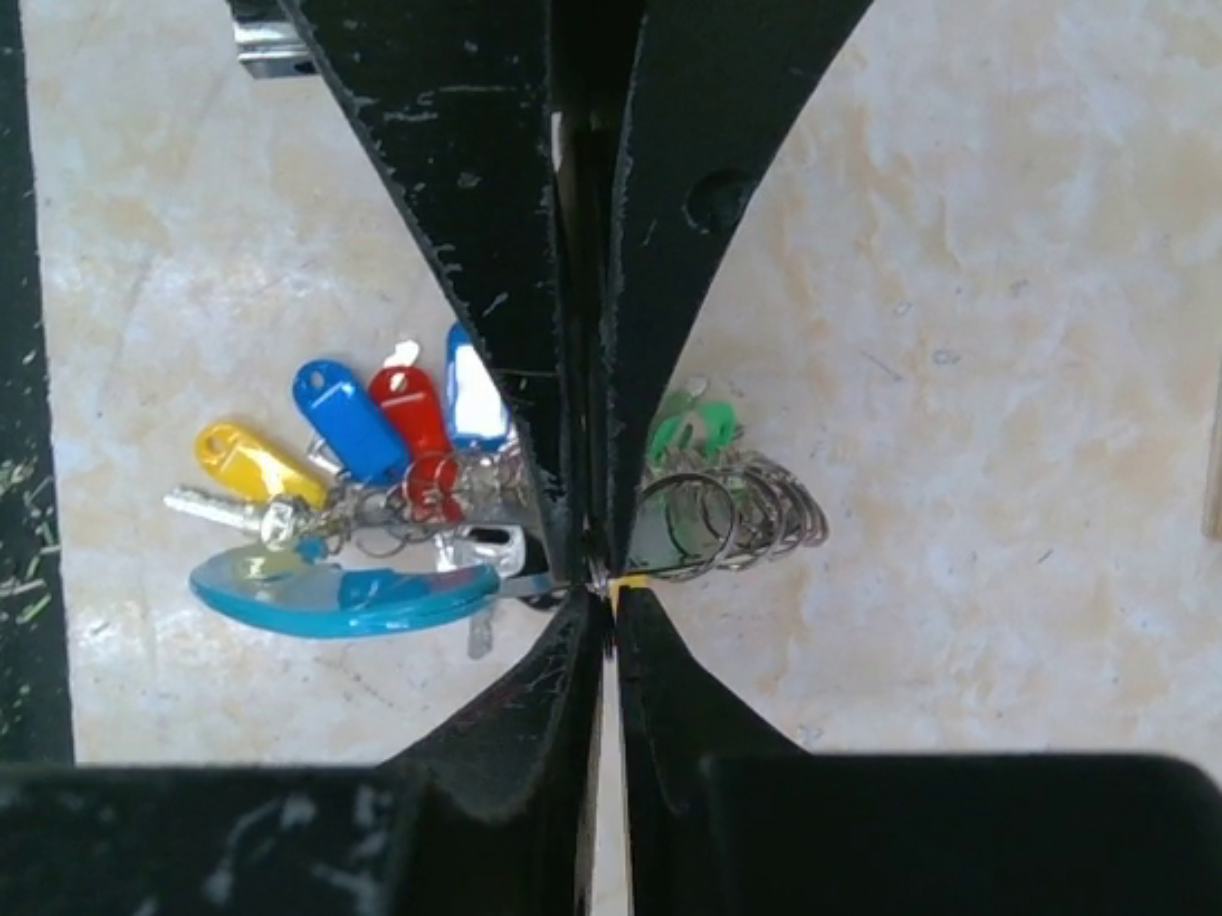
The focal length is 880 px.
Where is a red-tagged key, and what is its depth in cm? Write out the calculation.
Position in the image: (405, 396)
Edge pixels: (393, 366), (447, 518)
Size in pixels = sqrt((447 - 393)^2 + (518 - 366)^2) = 161 px
True size: about 5.5 cm
Distance from the camera = focal length * true size / size in pixels = 880 * 5.5 / 161 = 30.1 cm
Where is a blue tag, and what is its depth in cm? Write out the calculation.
Position in the image: (360, 436)
Edge pixels: (305, 364), (395, 482)
Size in pixels = sqrt((395 - 305)^2 + (482 - 364)^2) = 148 px
True size: about 4.8 cm
Distance from the camera = focal length * true size / size in pixels = 880 * 4.8 / 148 = 28.5 cm
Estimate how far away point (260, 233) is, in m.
0.285
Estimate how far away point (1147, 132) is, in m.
0.323
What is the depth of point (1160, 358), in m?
0.339
